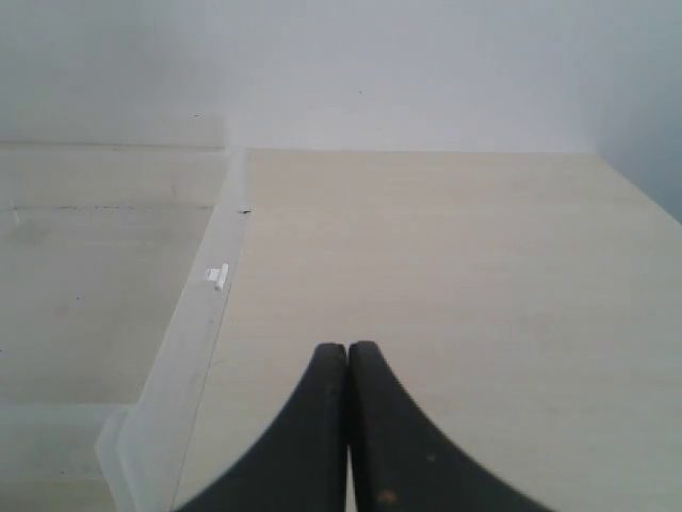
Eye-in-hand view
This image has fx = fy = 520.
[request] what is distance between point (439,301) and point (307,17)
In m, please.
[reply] 0.373 meters
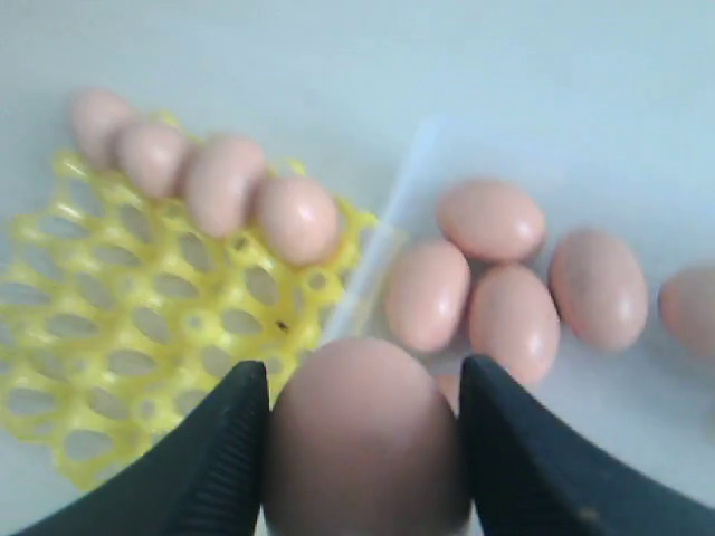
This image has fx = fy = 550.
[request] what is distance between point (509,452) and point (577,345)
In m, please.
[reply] 0.224 meters
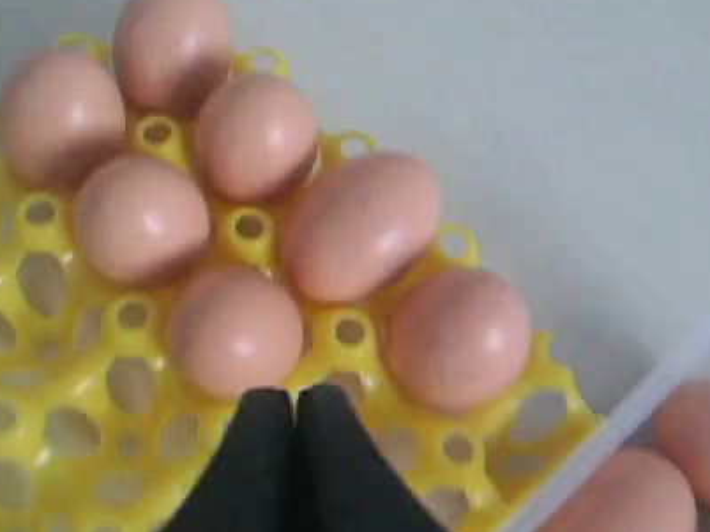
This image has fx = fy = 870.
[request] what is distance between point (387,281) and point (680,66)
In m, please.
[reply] 0.199 meters
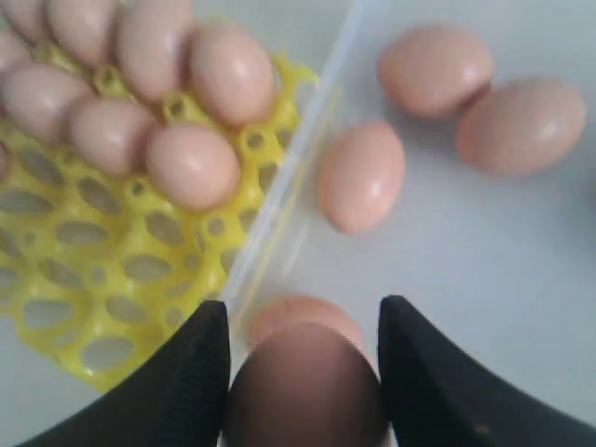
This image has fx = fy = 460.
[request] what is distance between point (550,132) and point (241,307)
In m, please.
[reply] 0.181 meters
